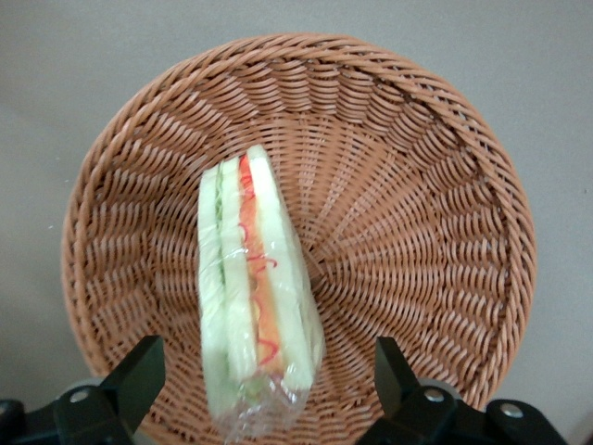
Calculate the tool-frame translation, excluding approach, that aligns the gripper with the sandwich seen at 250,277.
Left 11 mm and up 25 mm.
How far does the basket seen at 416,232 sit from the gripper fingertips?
Roughly 141 mm.
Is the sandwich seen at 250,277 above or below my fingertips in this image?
Above.
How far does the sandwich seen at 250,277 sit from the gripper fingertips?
Roughly 32 mm.
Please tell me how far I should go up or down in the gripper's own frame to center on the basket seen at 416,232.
Up 33 mm.
